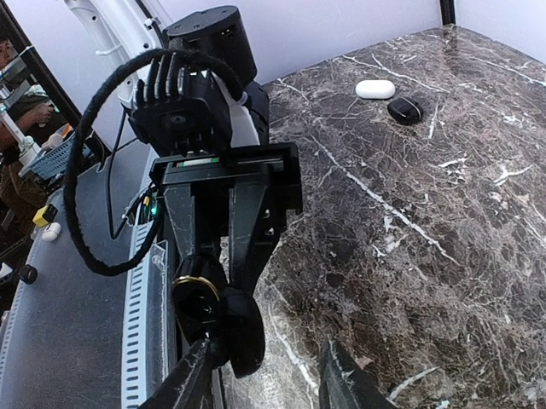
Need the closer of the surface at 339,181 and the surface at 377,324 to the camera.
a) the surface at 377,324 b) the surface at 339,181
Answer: a) the surface at 377,324
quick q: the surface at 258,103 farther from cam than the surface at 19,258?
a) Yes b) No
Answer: b) No
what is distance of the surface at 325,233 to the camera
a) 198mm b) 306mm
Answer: b) 306mm
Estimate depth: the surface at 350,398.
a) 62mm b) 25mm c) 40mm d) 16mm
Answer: a) 62mm
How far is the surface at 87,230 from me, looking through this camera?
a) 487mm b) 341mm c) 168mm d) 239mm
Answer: a) 487mm
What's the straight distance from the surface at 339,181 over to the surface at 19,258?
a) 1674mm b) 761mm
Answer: b) 761mm
